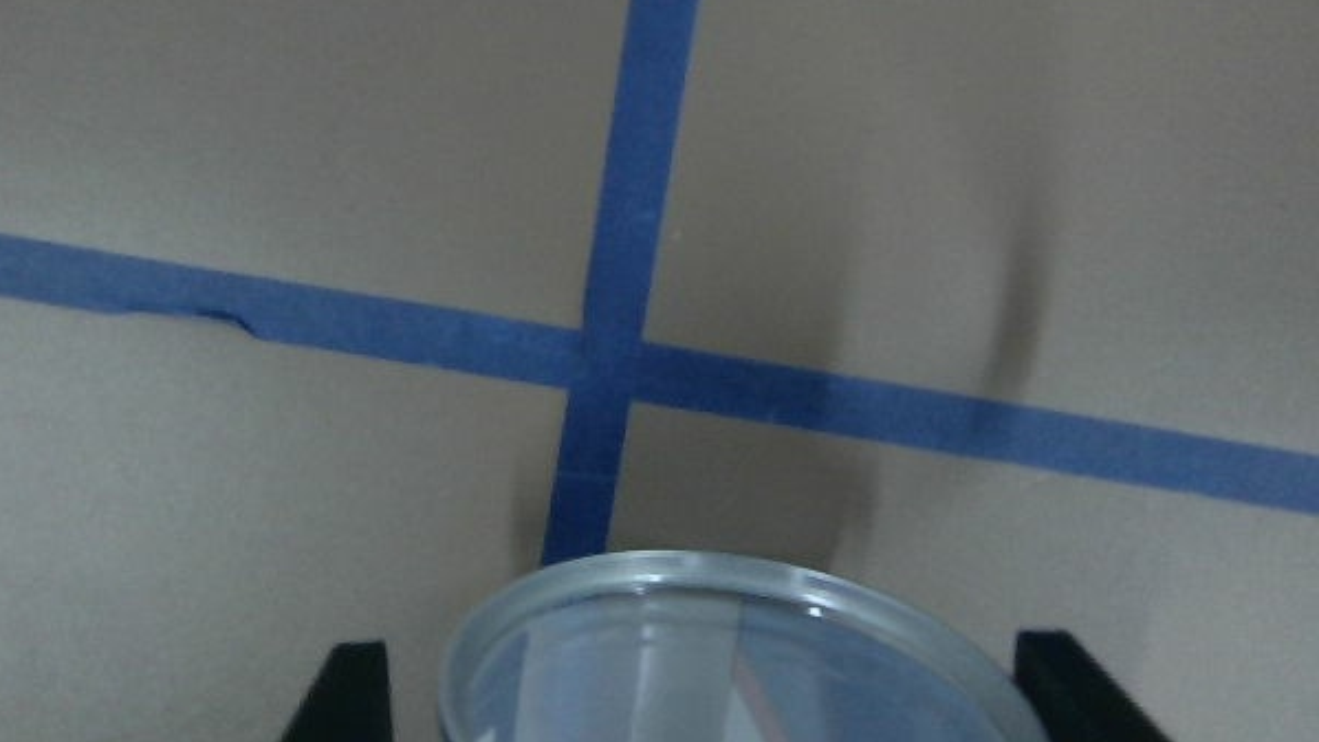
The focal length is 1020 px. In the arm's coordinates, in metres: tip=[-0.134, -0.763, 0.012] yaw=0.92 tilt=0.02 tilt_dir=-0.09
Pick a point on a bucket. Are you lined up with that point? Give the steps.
Bucket: pixel (626, 683)
Going straight down, the gripper lands at: (693, 649)
Gap right in the image ≈ -0.011 m
Gap up in the image ≈ -0.005 m
Image right, in the arm's axes = (cos(yaw), sin(yaw)) = (cos(0.92), sin(0.92)) = (0.606, 0.796)
Image up, in the arm's axes = (-sin(yaw), cos(yaw)) = (-0.796, 0.606)
Move = gap right × image right + gap up × image up = -0.011 × (0.606, 0.796) + (-0.005) × (-0.796, 0.606) = (-0.003, -0.012) m
Goal = tip + move = (-0.134, -0.763) + (-0.003, -0.012) = (-0.137, -0.775) m
Length of the move = √((-0.003)² + (-0.012)²) = 0.012 m
Lined up (within 0.02 m)? 0.012 < 0.02, so yes
